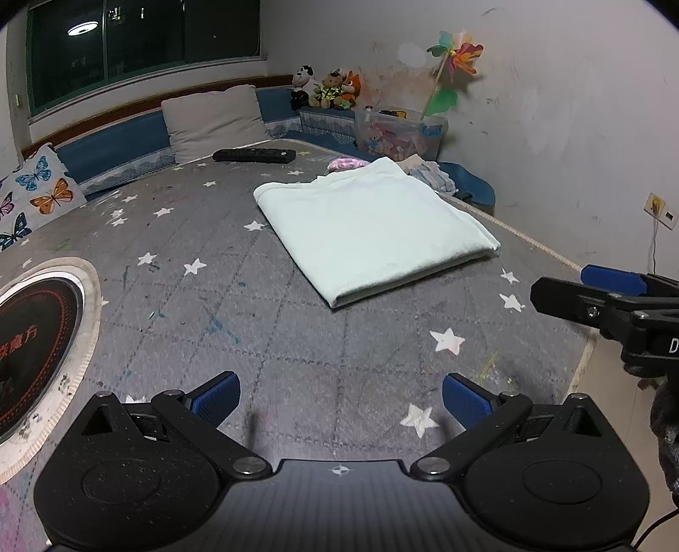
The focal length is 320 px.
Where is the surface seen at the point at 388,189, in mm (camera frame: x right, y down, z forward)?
(54, -128, 355)

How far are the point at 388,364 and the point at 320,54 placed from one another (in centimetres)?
234.2

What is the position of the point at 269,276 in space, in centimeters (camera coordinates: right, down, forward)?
(-6.4, -2.0, 27.5)

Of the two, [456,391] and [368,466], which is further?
[456,391]

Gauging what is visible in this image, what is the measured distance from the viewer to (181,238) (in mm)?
324

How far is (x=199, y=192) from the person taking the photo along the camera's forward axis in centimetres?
42.5

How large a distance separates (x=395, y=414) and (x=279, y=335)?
3.91 inches

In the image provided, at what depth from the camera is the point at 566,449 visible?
5.5 cm

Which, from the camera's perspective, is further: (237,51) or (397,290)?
(237,51)

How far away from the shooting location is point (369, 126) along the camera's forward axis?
1.453 metres

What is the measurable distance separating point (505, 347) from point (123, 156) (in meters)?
1.980

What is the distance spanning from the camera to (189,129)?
56.59 inches

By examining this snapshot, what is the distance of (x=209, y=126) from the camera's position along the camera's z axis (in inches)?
58.90

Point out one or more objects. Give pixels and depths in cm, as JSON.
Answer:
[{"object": "folded cloth", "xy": [374, 225], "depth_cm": 30.5}]

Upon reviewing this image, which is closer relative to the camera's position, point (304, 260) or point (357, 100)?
point (304, 260)

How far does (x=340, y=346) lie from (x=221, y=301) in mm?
108

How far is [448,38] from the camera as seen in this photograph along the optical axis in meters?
0.997

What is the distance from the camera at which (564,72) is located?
799mm
